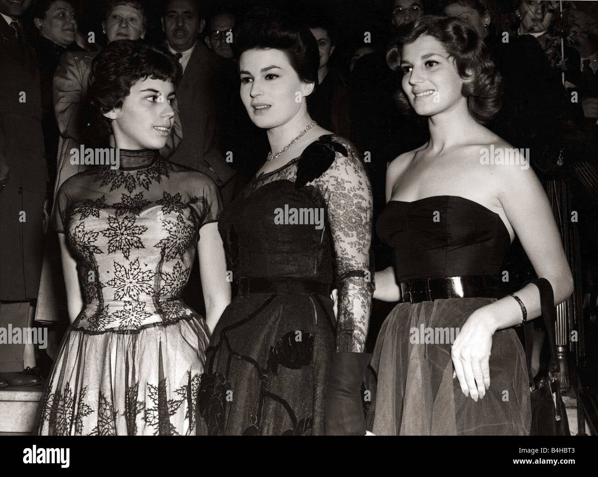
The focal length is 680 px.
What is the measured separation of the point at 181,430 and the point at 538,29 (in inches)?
79.6

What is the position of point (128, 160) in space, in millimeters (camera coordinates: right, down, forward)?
(-588, -270, 2350)

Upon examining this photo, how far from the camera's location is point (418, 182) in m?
2.16

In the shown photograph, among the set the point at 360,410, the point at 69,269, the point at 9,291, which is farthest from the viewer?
the point at 9,291

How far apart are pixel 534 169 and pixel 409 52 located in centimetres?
74

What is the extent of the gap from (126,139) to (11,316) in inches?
38.7

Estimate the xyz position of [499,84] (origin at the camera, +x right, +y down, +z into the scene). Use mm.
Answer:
(642, -493, 2188)

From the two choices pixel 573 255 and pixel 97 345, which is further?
pixel 573 255

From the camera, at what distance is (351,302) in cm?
196

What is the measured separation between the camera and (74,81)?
2.84 meters

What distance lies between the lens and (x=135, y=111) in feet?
7.67

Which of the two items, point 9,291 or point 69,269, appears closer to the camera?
point 69,269

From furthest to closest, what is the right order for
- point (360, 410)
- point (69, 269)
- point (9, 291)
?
point (9, 291) > point (69, 269) > point (360, 410)

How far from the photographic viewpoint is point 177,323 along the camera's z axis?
7.27 ft

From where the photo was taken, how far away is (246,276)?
2.12 m

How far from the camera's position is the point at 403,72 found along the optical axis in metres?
2.28

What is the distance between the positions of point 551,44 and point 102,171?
179cm

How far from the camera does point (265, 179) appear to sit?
216cm

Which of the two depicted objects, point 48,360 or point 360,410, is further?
point 48,360

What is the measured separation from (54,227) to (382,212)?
115 cm

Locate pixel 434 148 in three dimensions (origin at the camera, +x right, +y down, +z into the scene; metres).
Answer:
(0.44, -0.29, 2.22)

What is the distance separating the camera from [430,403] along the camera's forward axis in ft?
6.67

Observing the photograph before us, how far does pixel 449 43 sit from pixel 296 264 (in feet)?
2.79
